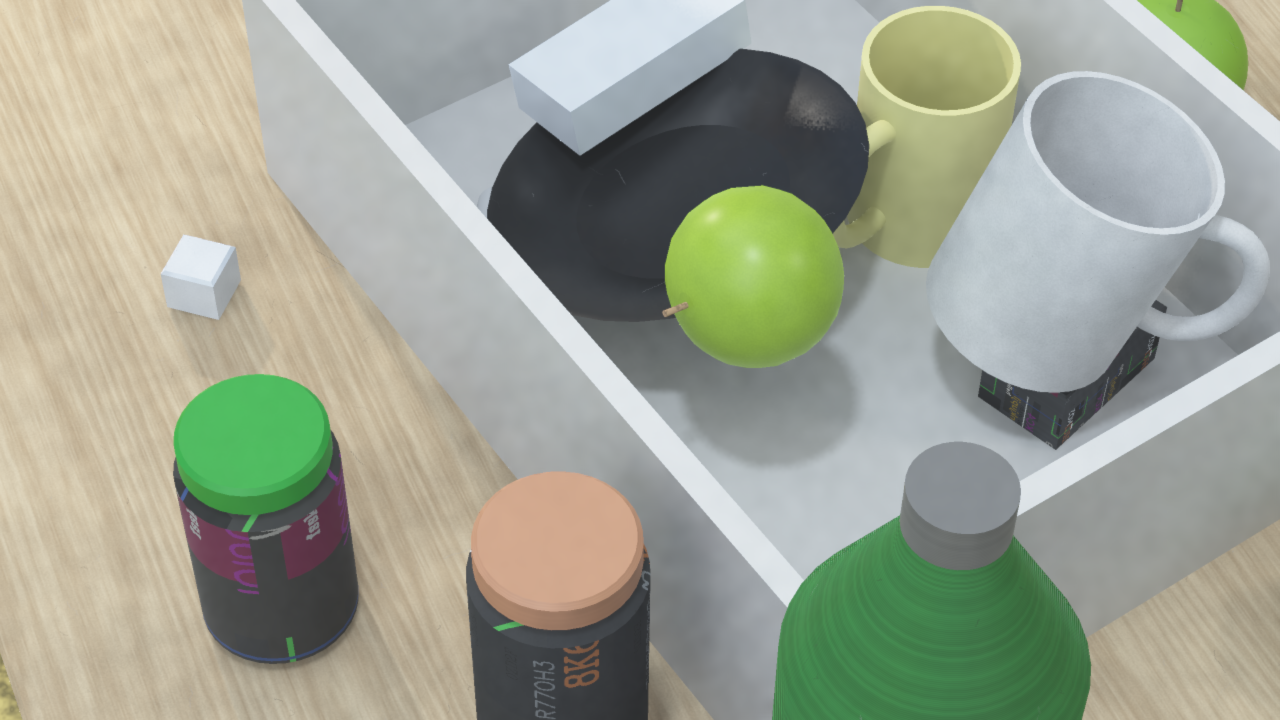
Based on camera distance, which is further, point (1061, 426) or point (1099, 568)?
point (1061, 426)

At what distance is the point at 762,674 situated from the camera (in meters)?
0.923

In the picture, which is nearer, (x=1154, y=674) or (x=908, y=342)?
(x=1154, y=674)

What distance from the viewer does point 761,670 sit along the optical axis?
92.2cm

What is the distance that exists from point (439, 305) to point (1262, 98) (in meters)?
0.416

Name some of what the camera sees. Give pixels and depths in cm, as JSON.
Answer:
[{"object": "jar", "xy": [559, 602], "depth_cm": 85.1}, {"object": "mug", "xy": [1072, 262], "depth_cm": 97.4}]

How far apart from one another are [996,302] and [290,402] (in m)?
0.275

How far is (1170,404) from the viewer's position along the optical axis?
3.062ft

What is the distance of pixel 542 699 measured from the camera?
0.888m

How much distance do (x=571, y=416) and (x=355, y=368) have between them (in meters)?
0.158

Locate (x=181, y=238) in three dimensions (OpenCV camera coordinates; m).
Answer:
(-0.197, -0.052, 1.114)

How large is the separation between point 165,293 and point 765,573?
0.349 meters

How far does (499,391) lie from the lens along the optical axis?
1031mm

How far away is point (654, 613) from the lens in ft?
3.251

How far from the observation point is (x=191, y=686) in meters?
0.995

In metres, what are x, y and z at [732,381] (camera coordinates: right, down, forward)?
(0.039, 0.009, 1.090)

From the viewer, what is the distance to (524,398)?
1009mm

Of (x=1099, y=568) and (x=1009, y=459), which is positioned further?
(x=1009, y=459)
